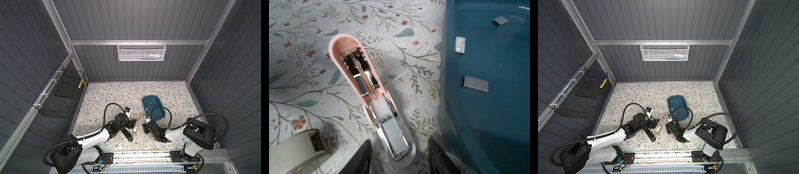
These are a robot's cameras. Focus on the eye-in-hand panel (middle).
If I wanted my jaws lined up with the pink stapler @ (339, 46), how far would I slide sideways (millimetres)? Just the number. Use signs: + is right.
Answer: -39
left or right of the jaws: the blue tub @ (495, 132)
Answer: right
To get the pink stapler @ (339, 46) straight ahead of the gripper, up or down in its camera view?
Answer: up
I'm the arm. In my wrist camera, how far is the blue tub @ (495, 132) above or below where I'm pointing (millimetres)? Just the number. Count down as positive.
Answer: -9
